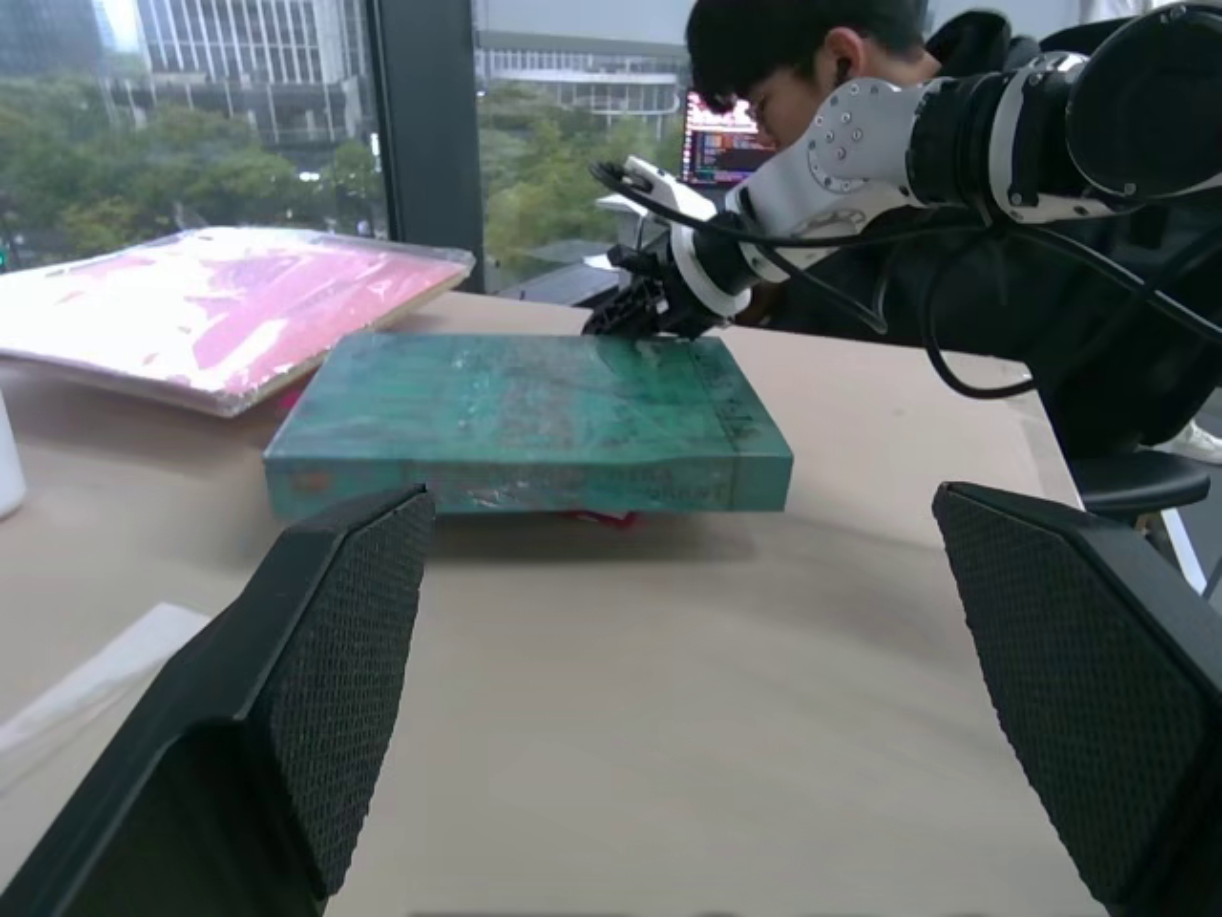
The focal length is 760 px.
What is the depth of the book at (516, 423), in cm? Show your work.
Actual size ≈ 24.2 cm
Edges: (281, 427), (771, 419)
Apparent size = √((771 - 281)² + (427 - 419)²) = 490 px
Distance = focal length · actual size / apparent size = 760 · 24.2 / 490 = 37.5 cm
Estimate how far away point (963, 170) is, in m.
0.320
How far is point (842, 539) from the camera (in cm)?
38.7
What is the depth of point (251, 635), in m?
0.063
